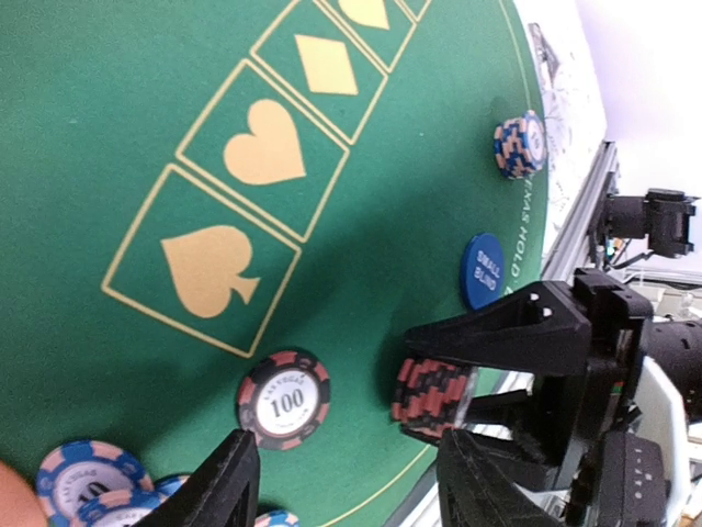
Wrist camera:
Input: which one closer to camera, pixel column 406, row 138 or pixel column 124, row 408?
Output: pixel column 124, row 408
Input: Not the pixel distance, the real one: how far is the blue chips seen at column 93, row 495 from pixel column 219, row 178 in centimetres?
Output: 11.0
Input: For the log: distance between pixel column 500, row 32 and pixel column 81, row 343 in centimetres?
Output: 31.2
